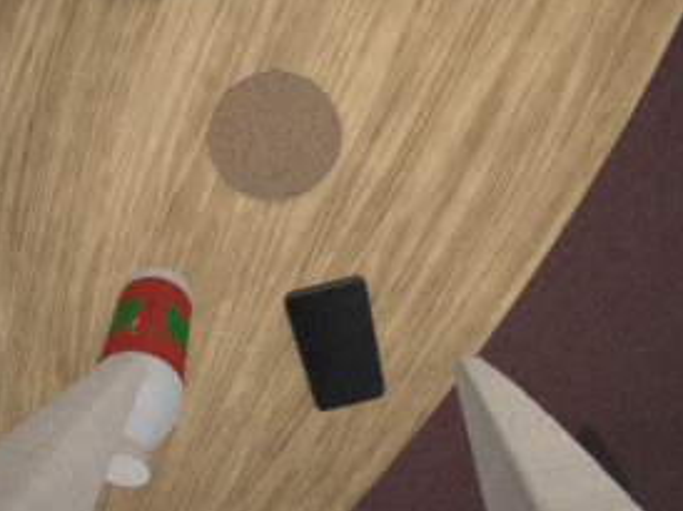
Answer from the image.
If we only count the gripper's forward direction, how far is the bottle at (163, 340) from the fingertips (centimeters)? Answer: 16.0 cm forward.
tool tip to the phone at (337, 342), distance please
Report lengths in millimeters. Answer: Something like 309 mm.
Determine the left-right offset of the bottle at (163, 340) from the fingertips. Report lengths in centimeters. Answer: Looks like 10.1 cm left.
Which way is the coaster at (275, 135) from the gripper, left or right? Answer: Left, that's it.
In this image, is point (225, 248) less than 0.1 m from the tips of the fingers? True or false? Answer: false
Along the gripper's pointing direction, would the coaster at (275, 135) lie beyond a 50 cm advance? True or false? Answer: false
